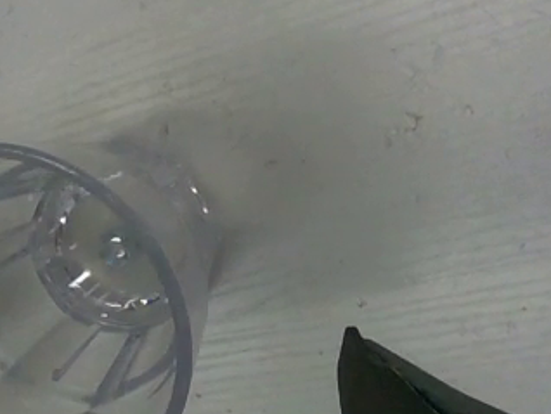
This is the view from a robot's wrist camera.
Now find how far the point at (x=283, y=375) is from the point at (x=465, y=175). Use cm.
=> about 8.5 cm
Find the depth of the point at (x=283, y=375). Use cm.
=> about 22.5 cm
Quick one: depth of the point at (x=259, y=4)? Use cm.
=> about 20.4 cm
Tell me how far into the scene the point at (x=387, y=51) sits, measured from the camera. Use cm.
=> about 20.3 cm
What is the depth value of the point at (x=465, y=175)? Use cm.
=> about 20.8 cm
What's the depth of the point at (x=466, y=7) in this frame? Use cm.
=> about 19.9 cm
